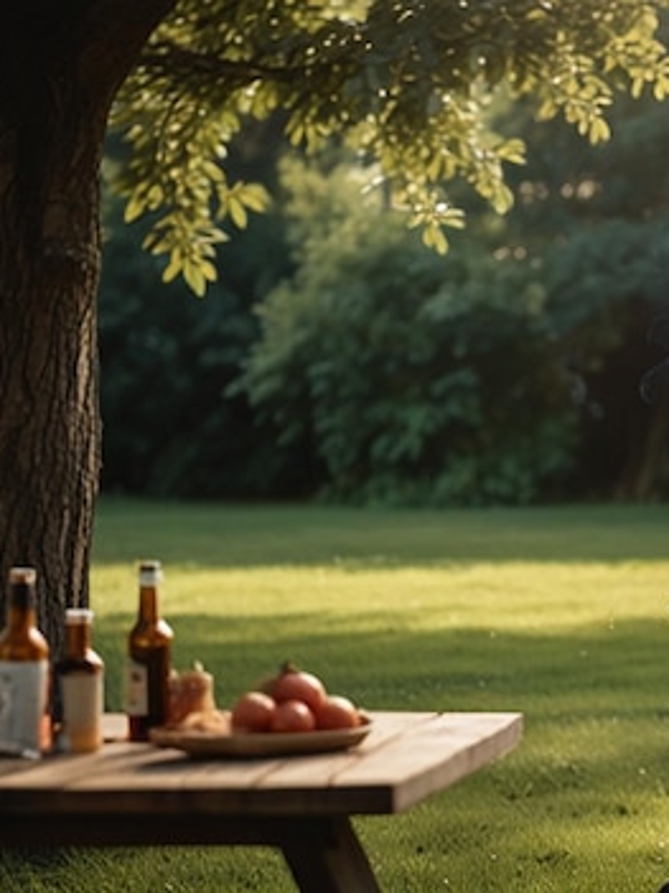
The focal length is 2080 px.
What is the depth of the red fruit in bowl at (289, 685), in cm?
389.8
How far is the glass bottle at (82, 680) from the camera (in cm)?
382.8
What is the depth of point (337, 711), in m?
3.867
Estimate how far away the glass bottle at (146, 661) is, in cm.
398.6
